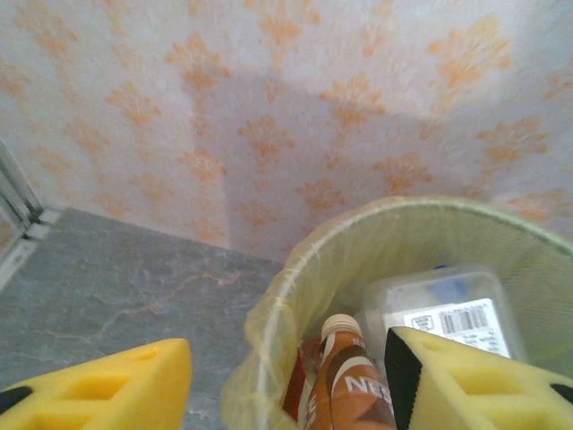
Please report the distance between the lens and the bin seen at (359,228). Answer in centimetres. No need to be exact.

Roughly 24 centimetres

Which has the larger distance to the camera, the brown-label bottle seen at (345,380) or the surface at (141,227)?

The surface at (141,227)

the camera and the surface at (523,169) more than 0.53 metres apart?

No

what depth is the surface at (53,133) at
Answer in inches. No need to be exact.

Roughly 17 inches

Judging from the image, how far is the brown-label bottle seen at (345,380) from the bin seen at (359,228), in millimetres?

Roughly 95 millimetres

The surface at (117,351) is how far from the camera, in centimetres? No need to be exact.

Roughly 42 centimetres

